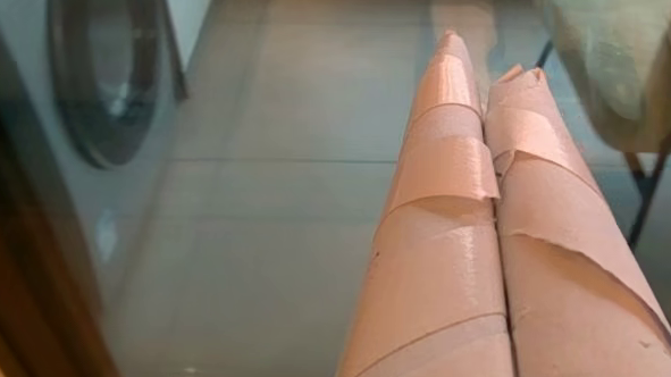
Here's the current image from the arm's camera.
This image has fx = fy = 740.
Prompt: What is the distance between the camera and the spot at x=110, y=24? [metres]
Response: The camera is 0.671m from the spot at x=110, y=24.

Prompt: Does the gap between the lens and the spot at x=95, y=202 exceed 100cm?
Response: no

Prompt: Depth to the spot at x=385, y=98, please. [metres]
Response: Roughly 0.697m.

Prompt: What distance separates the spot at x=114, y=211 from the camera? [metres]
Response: Its depth is about 0.841m.

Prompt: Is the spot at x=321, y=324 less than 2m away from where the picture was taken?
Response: yes

